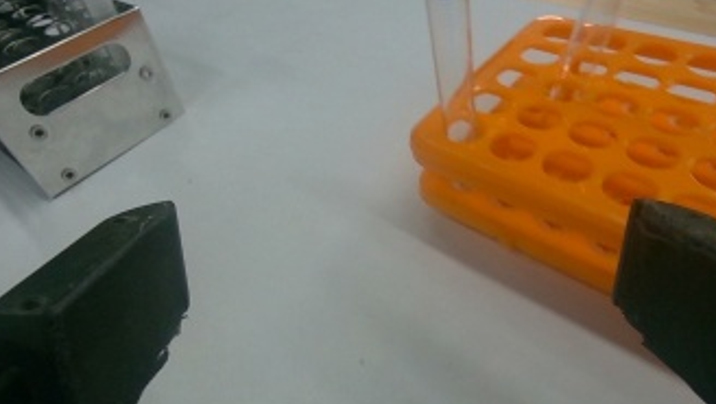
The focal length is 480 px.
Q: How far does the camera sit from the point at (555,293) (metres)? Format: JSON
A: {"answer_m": 0.192}
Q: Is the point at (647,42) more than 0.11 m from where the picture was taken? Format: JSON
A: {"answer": true}
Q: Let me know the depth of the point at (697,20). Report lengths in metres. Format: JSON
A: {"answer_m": 0.359}
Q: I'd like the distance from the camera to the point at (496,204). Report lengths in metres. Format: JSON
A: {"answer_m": 0.199}
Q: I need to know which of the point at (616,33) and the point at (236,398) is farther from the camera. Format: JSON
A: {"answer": "point at (616,33)"}
